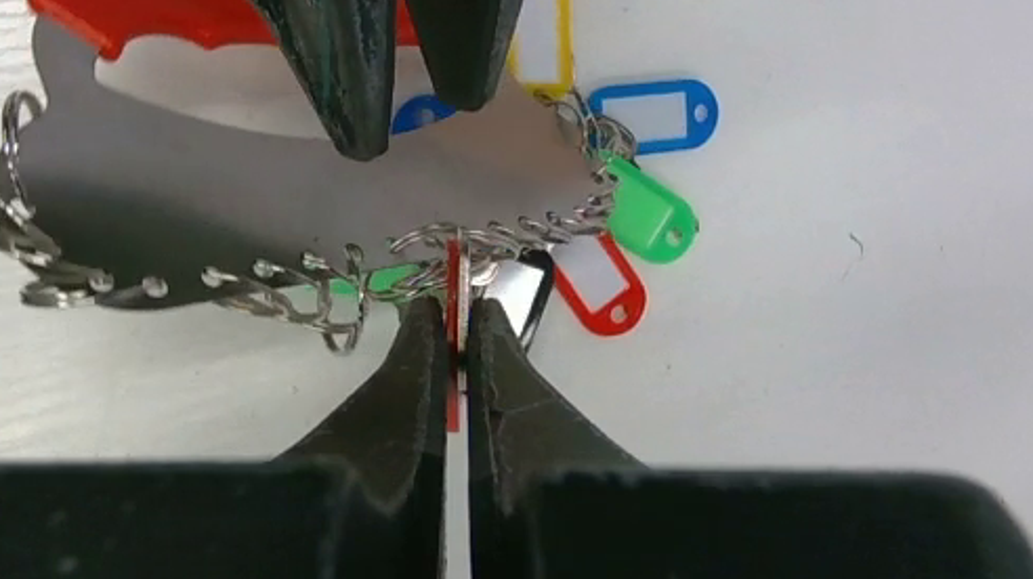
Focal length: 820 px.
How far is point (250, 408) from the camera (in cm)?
21.7
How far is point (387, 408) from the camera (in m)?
0.092
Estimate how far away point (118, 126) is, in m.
0.147
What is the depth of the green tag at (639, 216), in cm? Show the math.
True size: about 2.3 cm
Edge pixels: (619, 244), (662, 185)
Apparent size = sqrt((662 - 619)^2 + (244 - 185)^2) = 73 px
Depth = focal length * true size / apparent size = 820 * 2.3 / 73 = 25.8 cm
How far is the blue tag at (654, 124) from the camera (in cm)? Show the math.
True size: about 2.2 cm
Edge pixels: (651, 83), (657, 152)
Apparent size = sqrt((657 - 651)^2 + (152 - 83)^2) = 69 px
Depth = focal length * true size / apparent size = 820 * 2.2 / 69 = 26.1 cm
